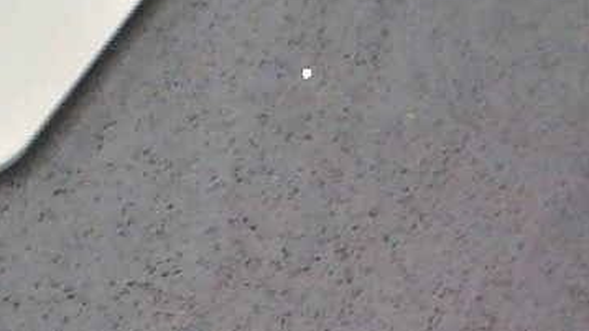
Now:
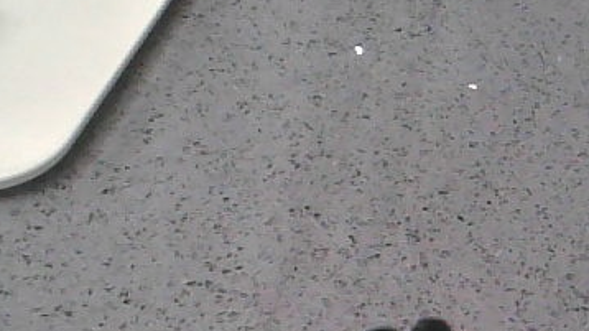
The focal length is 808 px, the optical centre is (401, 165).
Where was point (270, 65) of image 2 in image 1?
[222, 81]
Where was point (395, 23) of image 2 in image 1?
[343, 50]
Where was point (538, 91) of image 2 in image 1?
[470, 124]
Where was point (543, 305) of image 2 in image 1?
[453, 323]
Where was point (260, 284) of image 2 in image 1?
[196, 288]
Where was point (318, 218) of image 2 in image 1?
[254, 230]
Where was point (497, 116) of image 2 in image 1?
[429, 145]
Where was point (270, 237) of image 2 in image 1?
[208, 246]
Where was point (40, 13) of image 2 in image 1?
[7, 17]
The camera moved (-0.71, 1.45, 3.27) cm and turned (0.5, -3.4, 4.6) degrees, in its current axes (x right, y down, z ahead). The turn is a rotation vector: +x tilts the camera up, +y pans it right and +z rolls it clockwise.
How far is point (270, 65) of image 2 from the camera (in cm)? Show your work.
Match in image 1: (222, 81)
Lens distortion: small
Corrected for the turn = (222, 81) rotated by (-0.5, 3.4, -4.6) degrees = (266, 102)
Disparity in y = 102 - 65 = 37 px
Pixels from centre = 102 - 165 = -63 px
Depth = (focal length * move down - pixels from centre * move ahead) / disparity = (808 * 1.45 - (-63) * 3.27) / 37 = (1171.6 - (-206.01)) / 37 = 1377.61 / 37 = 37.2 cm
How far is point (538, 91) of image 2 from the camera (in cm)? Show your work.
Match in image 1: (470, 124)
Lens distortion: small
Corrected for the turn = (470, 124) rotated by (-0.5, 3.4, -4.6) degrees = (515, 123)
Disparity in y = 123 - 91 = 32 px
Pixels from centre = 123 - 165 = -42 px
Depth = (focal length * move down - pixels from centre * move ahead) / disparity = (808 * 1.45 - (-42) * 3.27) / 32 = (1171.6 - (-137.34)) / 32 = 1308.94 / 32 = 40.9 cm
